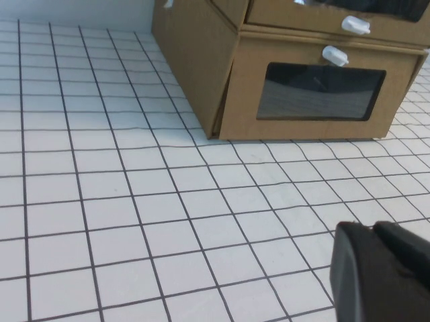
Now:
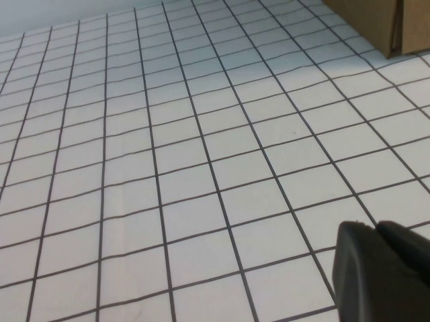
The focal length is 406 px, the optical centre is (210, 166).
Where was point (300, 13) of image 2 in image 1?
[150, 75]
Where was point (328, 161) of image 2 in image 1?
[138, 223]
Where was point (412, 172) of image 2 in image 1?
[200, 244]
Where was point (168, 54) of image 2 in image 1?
[10, 78]
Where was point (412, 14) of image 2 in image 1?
[231, 111]
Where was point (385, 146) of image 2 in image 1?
[186, 217]
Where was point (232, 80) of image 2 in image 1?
[70, 124]
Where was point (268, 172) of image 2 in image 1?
[81, 225]
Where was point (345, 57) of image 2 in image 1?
[176, 129]
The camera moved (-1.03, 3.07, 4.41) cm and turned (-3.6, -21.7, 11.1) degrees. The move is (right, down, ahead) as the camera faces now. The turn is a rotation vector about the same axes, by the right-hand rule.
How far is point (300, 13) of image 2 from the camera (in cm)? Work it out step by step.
Match in image 1: (150, 75)
Lens distortion: small
Corrected for the turn = (150, 75) rotated by (3.6, 21.7, -11.1) degrees = (286, 45)
Parallax in y = 45 - 13 = 32 px
Pixels from centre = 45 - 166 = -121 px
Depth = (focal length * move down - pixels from centre * move ahead) / parallax = (406 * 3.07 - (-121) * 4.41) / 32 = (1246.42 - (-533.61)) / 32 = 1780.03 / 32 = 55.6 cm
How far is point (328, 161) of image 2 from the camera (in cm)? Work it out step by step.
Match in image 1: (138, 223)
Lens distortion: small
Corrected for the turn = (138, 223) rotated by (3.6, 21.7, -11.1) degrees = (303, 195)
Parallax in y = 195 - 161 = 34 px
Pixels from centre = 195 - 166 = 29 px
Depth = (focal length * move down - pixels from centre * move ahead) / parallax = (406 * 3.07 - 29 * 4.41) / 34 = (1246.42 - 127.89) / 34 = 1118.53 / 34 = 32.9 cm
